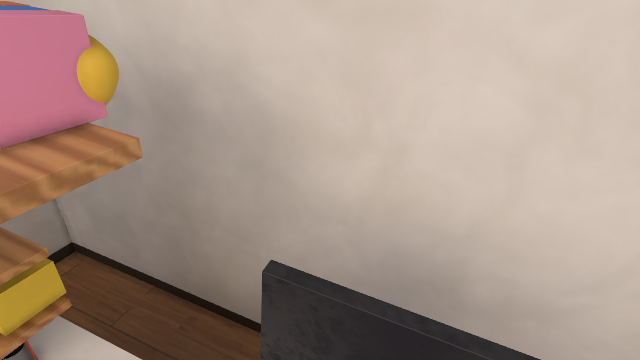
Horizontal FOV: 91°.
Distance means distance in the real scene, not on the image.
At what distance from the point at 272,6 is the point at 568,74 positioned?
94.0cm

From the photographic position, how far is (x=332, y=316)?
55.9 centimetres

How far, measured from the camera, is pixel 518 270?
120.8 centimetres

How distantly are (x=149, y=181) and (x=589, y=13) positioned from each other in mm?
1947

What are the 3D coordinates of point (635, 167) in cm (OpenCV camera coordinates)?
(92.9, -3.7, 93.1)

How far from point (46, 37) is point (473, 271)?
1.439 m

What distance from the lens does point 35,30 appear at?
47.7 centimetres

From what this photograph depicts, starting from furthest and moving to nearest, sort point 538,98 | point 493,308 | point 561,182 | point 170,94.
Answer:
point 170,94 → point 493,308 → point 561,182 → point 538,98

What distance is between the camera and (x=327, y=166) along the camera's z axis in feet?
4.282

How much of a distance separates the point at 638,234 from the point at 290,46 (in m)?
1.304

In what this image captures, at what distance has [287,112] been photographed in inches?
49.60

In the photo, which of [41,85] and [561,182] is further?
[561,182]

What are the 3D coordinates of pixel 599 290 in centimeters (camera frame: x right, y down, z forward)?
(100.0, 39.6, 113.1)

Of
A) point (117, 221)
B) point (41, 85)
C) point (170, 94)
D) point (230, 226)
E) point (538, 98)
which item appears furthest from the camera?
point (117, 221)

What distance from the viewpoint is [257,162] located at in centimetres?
142.7

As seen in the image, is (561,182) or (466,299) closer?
(561,182)

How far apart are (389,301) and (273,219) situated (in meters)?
0.684

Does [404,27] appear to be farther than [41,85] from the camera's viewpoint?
Yes

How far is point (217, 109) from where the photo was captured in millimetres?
1375

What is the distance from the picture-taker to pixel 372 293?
60.38 inches

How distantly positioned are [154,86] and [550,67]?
4.976ft

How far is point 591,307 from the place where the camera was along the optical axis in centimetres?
117.0

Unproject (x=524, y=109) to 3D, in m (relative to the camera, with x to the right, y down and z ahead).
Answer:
(0.625, -0.215, 0.965)
